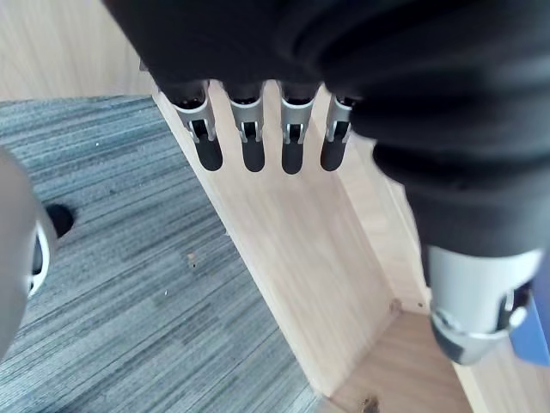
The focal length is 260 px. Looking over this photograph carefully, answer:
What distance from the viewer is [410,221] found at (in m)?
0.263

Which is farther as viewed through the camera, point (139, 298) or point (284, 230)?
point (284, 230)

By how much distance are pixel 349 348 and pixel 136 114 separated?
77.5 cm

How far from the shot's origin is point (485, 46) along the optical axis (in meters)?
0.039

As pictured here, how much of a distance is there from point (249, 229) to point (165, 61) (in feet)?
1.773

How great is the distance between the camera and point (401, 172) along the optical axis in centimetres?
6.0

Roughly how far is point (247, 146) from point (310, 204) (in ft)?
1.761

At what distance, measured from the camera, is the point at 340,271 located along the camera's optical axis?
0.721m

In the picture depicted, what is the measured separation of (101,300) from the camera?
0.494m

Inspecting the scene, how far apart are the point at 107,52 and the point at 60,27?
6.9 centimetres

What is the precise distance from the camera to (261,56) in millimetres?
65

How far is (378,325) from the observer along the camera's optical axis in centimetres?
77.4

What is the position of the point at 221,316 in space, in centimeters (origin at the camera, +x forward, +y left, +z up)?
(60.7, 14.4, -23.7)

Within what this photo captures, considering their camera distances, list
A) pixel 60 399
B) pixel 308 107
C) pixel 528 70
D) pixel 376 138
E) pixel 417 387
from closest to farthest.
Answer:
1. pixel 528 70
2. pixel 376 138
3. pixel 308 107
4. pixel 60 399
5. pixel 417 387

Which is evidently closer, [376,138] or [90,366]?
[376,138]

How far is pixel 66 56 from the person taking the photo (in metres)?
0.370

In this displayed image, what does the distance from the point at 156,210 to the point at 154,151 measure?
0.428 feet

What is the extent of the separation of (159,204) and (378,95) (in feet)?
1.935

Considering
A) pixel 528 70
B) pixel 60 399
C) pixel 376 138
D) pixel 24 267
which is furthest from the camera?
pixel 60 399

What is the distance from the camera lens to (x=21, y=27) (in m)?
0.301

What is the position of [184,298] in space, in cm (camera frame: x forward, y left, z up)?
(57.0, 21.6, -18.6)

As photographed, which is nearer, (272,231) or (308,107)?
(308,107)

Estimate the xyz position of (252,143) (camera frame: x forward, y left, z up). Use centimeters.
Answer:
(16.2, 1.9, 4.3)
